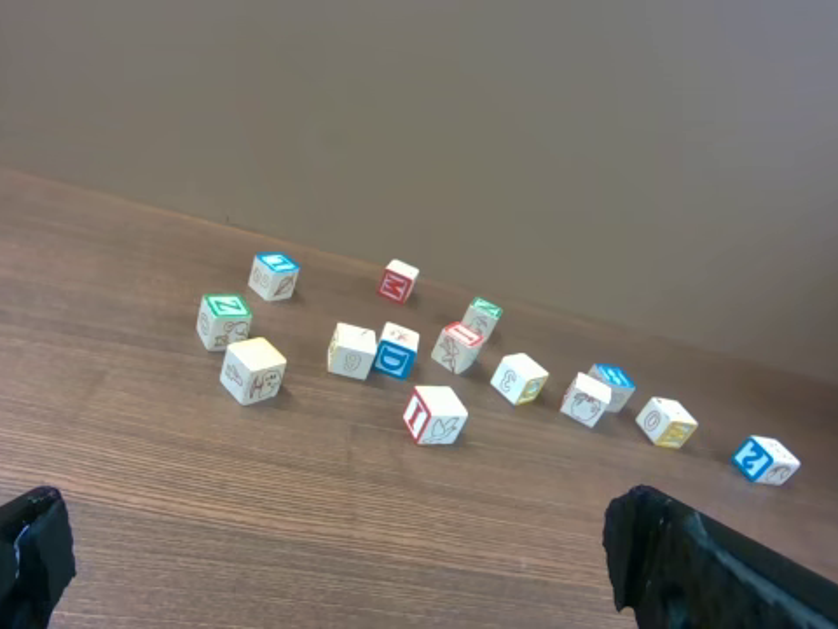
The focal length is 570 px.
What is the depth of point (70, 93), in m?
0.538
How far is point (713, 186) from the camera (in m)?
0.621
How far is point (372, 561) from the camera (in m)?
0.300
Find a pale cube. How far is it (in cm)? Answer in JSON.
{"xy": [252, 374], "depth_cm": 36.4}
